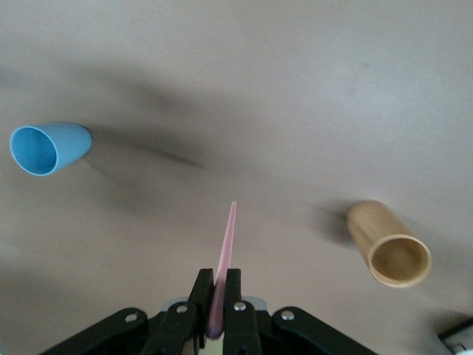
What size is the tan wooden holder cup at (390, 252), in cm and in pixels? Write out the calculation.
True size: about 14.6 cm
Opposite edges: (349, 211), (419, 281)
Size in the image = sqrt((419 - 349)^2 + (281 - 211)^2) = 99 px
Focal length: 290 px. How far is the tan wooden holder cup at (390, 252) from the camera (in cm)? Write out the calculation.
Depth = focal length * true size / size in the image = 290 * 14.6 / 99 = 42.8 cm
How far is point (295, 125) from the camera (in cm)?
46.9
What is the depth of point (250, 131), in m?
0.482
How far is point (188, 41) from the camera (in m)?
0.452
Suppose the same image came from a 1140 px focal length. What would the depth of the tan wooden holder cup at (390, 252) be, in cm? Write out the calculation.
Depth = focal length * true size / size in the image = 1140 * 14.6 / 99 = 168.1 cm
